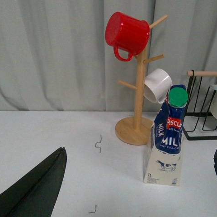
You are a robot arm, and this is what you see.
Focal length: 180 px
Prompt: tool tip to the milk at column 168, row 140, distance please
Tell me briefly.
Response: The milk at column 168, row 140 is located 20.4 cm from the end effector's fingertips.

